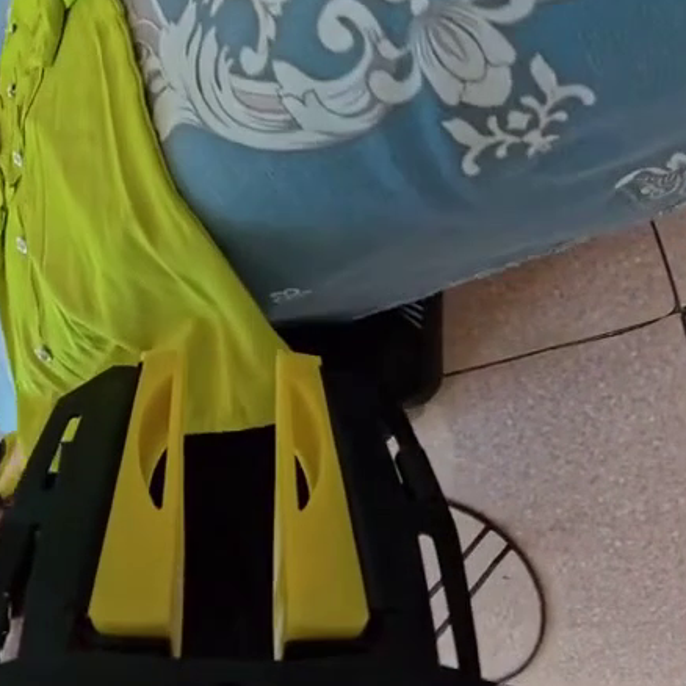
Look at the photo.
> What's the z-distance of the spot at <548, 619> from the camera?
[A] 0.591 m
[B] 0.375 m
A
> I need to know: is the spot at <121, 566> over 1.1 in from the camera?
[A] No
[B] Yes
B
